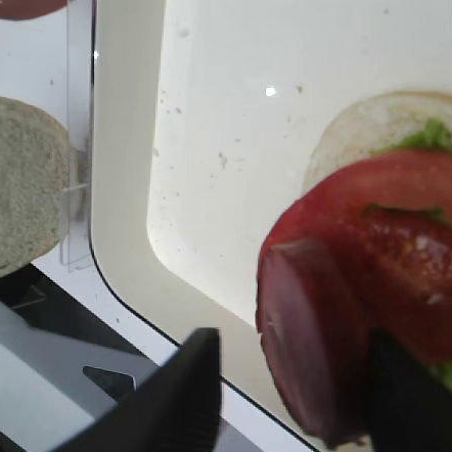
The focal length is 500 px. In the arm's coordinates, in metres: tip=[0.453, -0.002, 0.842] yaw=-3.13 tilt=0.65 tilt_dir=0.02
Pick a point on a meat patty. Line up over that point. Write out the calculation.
Meat patty: pixel (312, 337)
Where the gripper would land: (293, 368)
Offset right in the image ≈ 0.007 m
Offset up in the image ≈ 0.012 m
Image right, in the arm's axes = (cos(yaw), sin(yaw)) = (cos(-3.13), sin(-3.13)) = (-1.000, -0.012)
Image up, in the arm's axes = (-sin(yaw), cos(yaw)) = (0.012, -1.000)
Move = offset right · image right + offset up · image up = 0.007 · (-1.000, -0.012) + 0.012 · (0.012, -1.000) = (-0.007, -0.012) m
New position = tip + move = (0.453, -0.002) + (-0.007, -0.012) = (0.446, -0.014) m
Distance to move = √((-0.007)² + (-0.012)²) = 0.014 m
Lined up already (within 0.02 m)? 0.014 < 0.02, so yes
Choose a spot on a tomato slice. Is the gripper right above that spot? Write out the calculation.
Tomato slice: pixel (446, 265)
Where the gripper would land: (293, 368)
Offset right in the image ≈ 0.022 m
Offset up in the image ≈ 0.020 m
Image right, in the arm's axes = (cos(yaw), sin(yaw)) = (cos(-3.13), sin(-3.13)) = (-1.000, -0.012)
Image up, in the arm's axes = (-sin(yaw), cos(yaw)) = (0.012, -1.000)
Move = offset right · image right + offset up · image up = 0.022 · (-1.000, -0.012) + 0.020 · (0.012, -1.000) = (-0.022, -0.020) m
New position = tip + move = (0.453, -0.002) + (-0.022, -0.020) = (0.431, -0.022) m
Distance to move = √((-0.022)² + (-0.020)²) = 0.030 m
Lined up (within 0.02 m)? 0.030 ≥ 0.02, so no
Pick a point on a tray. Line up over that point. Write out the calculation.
Tray: pixel (128, 154)
Where the gripper would land: (293, 368)
Offset right in the image ≈ -0.121 m
Offset up in the image ≈ 0.024 m
Image right, in the arm's axes = (cos(yaw), sin(yaw)) = (cos(-3.13), sin(-3.13)) = (-1.000, -0.012)
Image up, in the arm's axes = (-sin(yaw), cos(yaw)) = (0.012, -1.000)
Move = offset right · image right + offset up · image up = -0.121 · (-1.000, -0.012) + 0.024 · (0.012, -1.000) = (0.121, -0.023) m
New position = tip + move = (0.453, -0.002) + (0.121, -0.023) = (0.574, -0.025) m
Distance to move = √(0.121² + (-0.023)²) = 0.123 m
Lined up already (within 0.02 m)? 0.123 ≥ 0.02, so no
